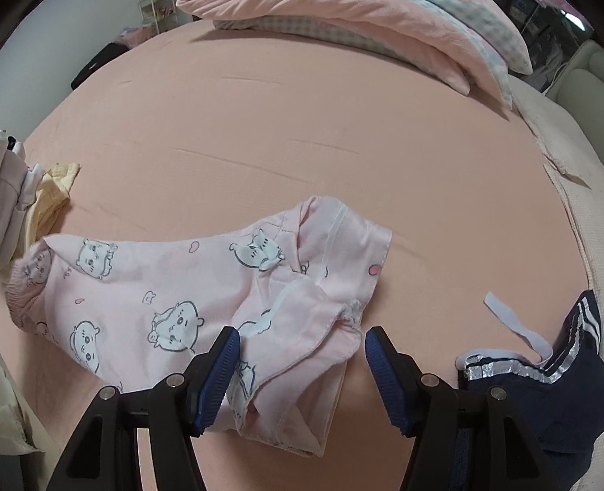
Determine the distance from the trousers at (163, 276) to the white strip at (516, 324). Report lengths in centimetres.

Estimated: 31.5cm.

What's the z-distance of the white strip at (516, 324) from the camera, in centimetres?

Close to 16.8cm.

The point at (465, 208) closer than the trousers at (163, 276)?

no

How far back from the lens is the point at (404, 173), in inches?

Roughly 9.9in from the viewpoint.

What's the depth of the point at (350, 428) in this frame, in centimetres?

The camera is 13.5cm from the point at (350, 428).

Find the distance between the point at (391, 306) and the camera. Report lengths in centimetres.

Around 18.0cm.

